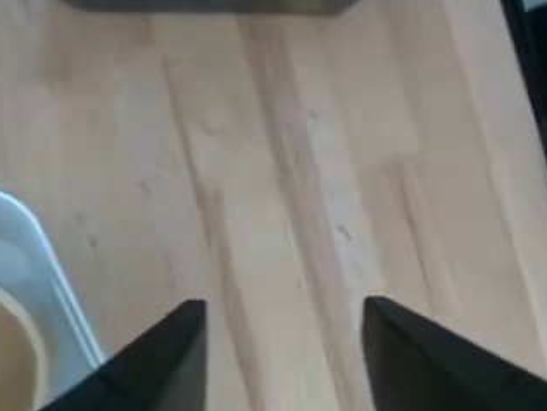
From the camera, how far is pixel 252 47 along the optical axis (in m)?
0.310

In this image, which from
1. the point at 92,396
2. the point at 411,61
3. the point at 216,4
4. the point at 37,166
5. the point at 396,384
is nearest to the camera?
the point at 92,396

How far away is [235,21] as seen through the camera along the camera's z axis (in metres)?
0.308

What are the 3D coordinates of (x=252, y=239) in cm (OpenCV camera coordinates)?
(-1.2, 1.8, 29.4)

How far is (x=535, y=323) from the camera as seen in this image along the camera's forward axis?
1.156 ft

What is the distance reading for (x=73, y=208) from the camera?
263 mm

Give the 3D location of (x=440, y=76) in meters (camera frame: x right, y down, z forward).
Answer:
(0.102, -0.079, 0.354)

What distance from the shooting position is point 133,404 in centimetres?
6.3

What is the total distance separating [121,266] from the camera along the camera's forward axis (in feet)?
0.877

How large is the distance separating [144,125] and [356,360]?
168mm

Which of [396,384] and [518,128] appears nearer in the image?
[396,384]

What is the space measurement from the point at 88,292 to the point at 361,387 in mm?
153

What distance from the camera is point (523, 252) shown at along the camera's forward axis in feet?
1.170

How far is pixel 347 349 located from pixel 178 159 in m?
0.136

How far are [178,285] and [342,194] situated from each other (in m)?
0.106

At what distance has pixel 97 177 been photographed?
0.270 metres

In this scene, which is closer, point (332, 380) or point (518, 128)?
point (332, 380)

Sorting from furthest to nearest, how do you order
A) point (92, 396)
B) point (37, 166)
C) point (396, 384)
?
point (37, 166)
point (396, 384)
point (92, 396)

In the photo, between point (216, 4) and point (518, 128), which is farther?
point (518, 128)

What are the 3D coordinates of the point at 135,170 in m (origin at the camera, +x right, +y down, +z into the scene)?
(-0.070, -0.018, 0.277)

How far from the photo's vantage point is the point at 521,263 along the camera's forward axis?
0.355 metres

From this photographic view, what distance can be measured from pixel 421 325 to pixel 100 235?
205 millimetres

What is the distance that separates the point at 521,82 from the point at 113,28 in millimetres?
261
